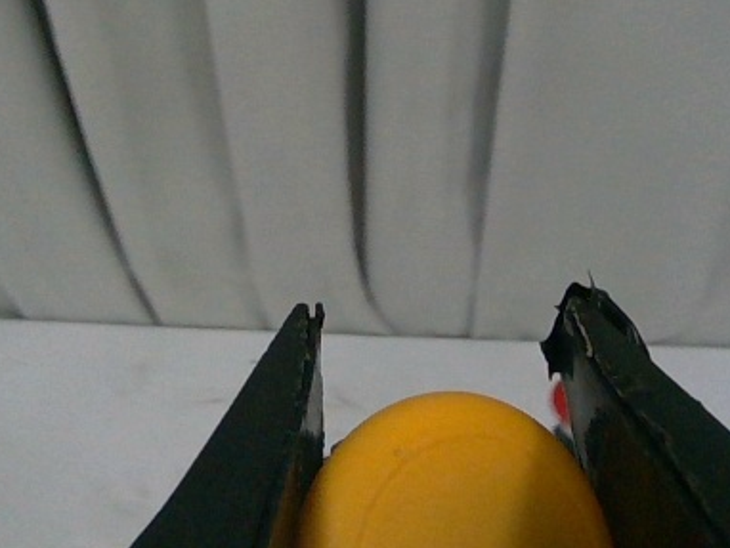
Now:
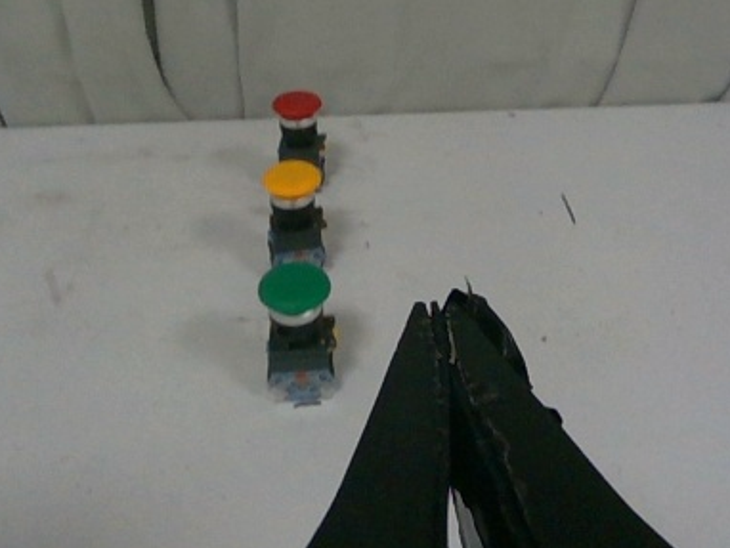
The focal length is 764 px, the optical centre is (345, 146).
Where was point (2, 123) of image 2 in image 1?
[154, 320]
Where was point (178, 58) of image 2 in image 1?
[391, 270]
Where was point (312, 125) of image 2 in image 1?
hidden
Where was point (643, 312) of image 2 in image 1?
out of view
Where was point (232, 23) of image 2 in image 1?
[472, 233]
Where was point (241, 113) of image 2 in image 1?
[469, 333]
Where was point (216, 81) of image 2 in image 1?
[440, 296]
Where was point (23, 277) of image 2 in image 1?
out of view
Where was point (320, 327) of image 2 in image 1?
out of view
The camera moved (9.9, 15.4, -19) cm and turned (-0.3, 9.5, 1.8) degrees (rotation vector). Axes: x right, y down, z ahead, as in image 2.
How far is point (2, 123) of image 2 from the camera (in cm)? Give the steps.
In image 1: (154, 320)
Lens distortion: small
Corrected for the turn = (154, 320) rotated by (0.3, -9.5, -1.8) degrees = (19, 334)
Shift in y = 334 − 123 = 211 px
Pixels from centre = 334 − 146 = 188 px
Depth = (focal length × move down − pixels from centre × move ahead) ÷ shift = (764 × 15.4 − 188 × (-19)) ÷ 211 = (11765.6 − (-3572)) ÷ 211 = 15337.6 ÷ 211 = 72.7 cm
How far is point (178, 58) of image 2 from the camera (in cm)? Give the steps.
In image 1: (391, 270)
Lens distortion: small
Corrected for the turn = (391, 270) rotated by (0.3, -9.5, -1.8) degrees = (268, 267)
Shift in y = 267 − 58 = 209 px
Pixels from centre = 267 − 146 = 121 px
Depth = (focal length × move down − pixels from centre × move ahead) ÷ shift = (764 × 15.4 − 121 × (-19)) ÷ 209 = (11765.6 − (-2299)) ÷ 209 = 14064.6 ÷ 209 = 67.3 cm
